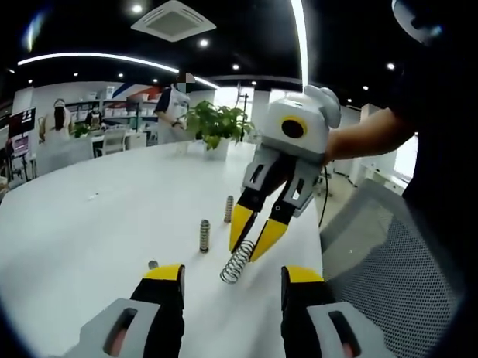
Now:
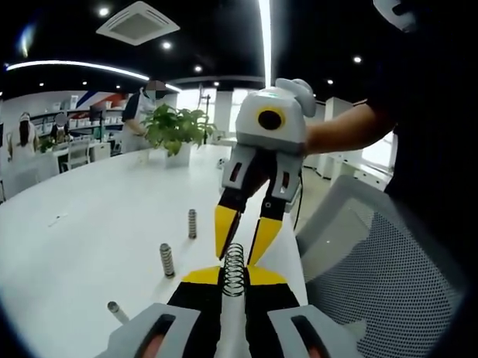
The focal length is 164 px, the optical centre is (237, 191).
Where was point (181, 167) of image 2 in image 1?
[219, 160]
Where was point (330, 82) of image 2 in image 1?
[365, 88]
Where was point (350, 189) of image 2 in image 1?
[373, 192]
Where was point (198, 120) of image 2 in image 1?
[237, 118]
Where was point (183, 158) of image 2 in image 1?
[221, 153]
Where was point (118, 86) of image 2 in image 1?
[154, 80]
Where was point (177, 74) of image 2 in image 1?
[215, 71]
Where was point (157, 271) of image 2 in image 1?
[193, 246]
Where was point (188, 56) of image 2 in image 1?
[226, 55]
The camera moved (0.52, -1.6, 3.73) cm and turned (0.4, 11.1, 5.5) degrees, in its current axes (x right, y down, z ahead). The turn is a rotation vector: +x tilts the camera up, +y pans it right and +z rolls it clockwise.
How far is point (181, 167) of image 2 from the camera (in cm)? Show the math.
Match in image 1: (219, 160)
Lens distortion: small
Corrected for the turn = (219, 160) rotated by (-0.4, -11.1, -5.5) degrees = (183, 163)
Shift in y = 163 - 167 = -4 px, too small to triangulate
Depth ≈ 79.2 cm
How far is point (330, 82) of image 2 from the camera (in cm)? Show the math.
Match in image 1: (365, 88)
Lens distortion: too large to triangulate
Depth ≈ 312.7 cm
